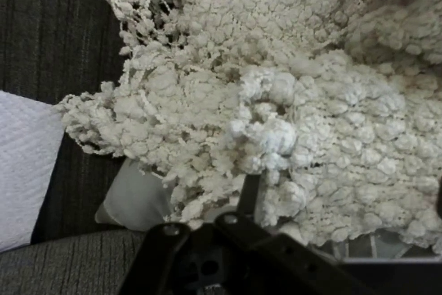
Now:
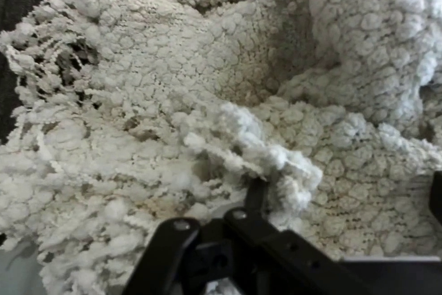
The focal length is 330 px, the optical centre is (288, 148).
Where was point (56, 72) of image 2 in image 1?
[150, 16]
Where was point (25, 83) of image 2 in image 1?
[126, 28]
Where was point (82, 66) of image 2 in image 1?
[170, 11]
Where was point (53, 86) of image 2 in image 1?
[148, 30]
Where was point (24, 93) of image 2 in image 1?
[127, 36]
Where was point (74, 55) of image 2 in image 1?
[162, 0]
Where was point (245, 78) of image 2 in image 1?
[314, 12]
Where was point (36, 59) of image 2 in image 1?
[133, 6]
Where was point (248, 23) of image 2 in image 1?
out of view
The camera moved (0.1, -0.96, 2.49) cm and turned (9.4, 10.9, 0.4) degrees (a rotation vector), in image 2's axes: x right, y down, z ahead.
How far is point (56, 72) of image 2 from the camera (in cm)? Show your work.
Same point in image 1: (150, 16)
Lens distortion: small
Without the rotation = (150, 16) rotated by (-9.4, -10.9, -0.4) degrees = (78, 67)
Disparity in x = 78 - 56 = 22 px
Pixels from centre = 78 - 288 = -210 px
Depth = (focal length · move right - pixels from centre · move ahead) / disparity = (330 · 0.1 - (-210) · 2.49) / 22 = (33 - (-522.9)) / 22 = 555.9 / 22 = 25.3 cm
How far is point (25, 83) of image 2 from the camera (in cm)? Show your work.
Same point in image 1: (126, 28)
Lens distortion: small
Without the rotation = (126, 28) rotated by (-9.4, -10.9, -0.4) degrees = (49, 77)
Disparity in x = 49 - 25 = 24 px
Pixels from centre = 49 - 288 = -239 px
Depth = (focal length · move right - pixels from centre · move ahead) / disparity = (330 · 0.1 - (-239) · 2.49) / 24 = (33 - (-595.11)) / 24 = 628.11 / 24 = 26.2 cm
